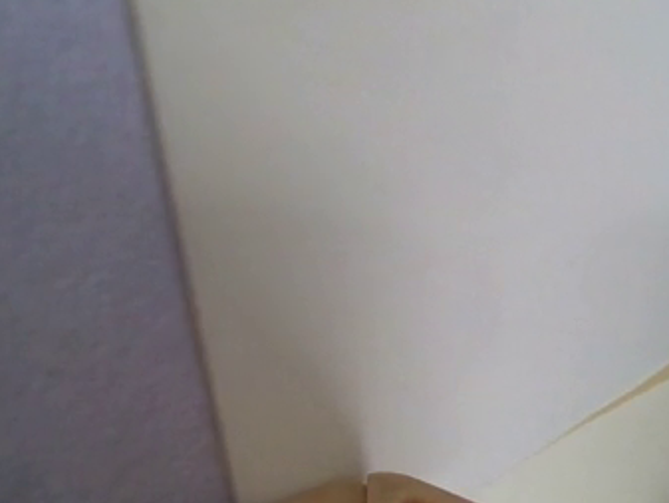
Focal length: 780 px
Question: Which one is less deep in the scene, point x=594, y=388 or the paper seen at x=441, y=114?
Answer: The paper seen at x=441, y=114.

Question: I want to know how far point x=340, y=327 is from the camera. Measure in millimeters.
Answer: Approximately 87 millimeters.

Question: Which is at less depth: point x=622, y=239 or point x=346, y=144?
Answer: Point x=346, y=144.

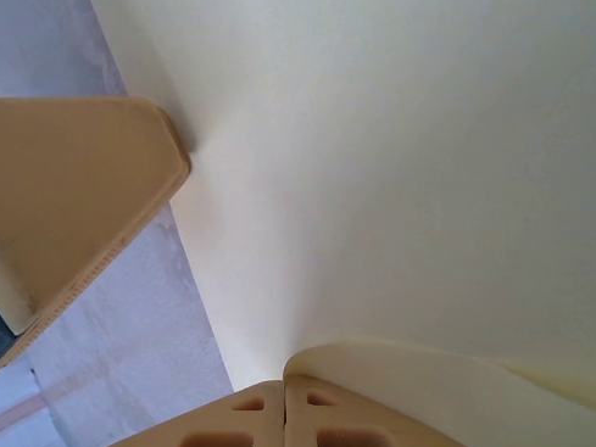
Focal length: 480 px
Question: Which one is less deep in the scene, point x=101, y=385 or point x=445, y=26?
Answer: Point x=445, y=26.

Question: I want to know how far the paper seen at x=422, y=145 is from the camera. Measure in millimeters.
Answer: Approximately 54 millimeters.

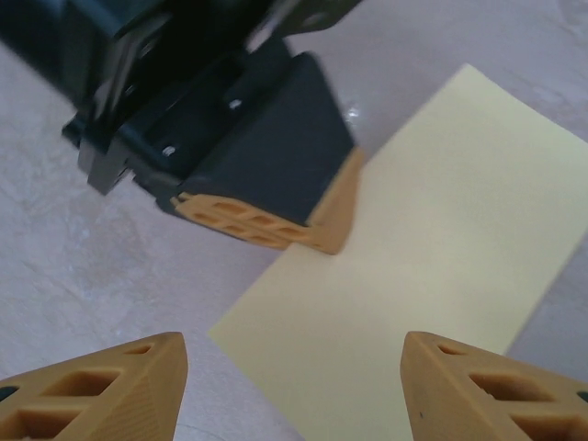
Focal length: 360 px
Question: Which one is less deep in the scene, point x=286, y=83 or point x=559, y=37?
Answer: Point x=286, y=83.

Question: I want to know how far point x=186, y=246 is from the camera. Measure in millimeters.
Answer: Approximately 197 millimeters.

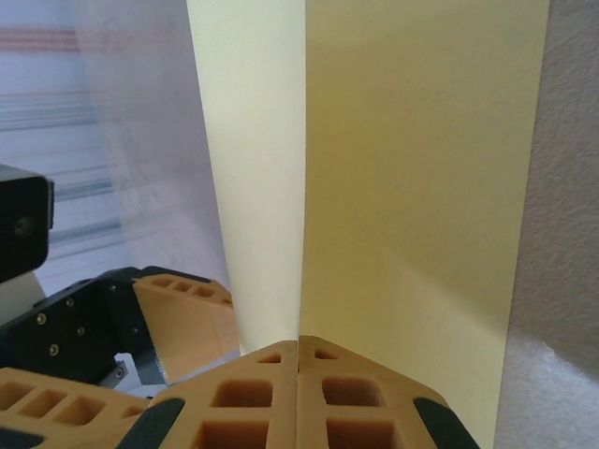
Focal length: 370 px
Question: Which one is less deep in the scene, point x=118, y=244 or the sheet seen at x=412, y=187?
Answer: The sheet seen at x=412, y=187.

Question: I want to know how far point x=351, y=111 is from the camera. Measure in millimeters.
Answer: Approximately 112 millimeters.

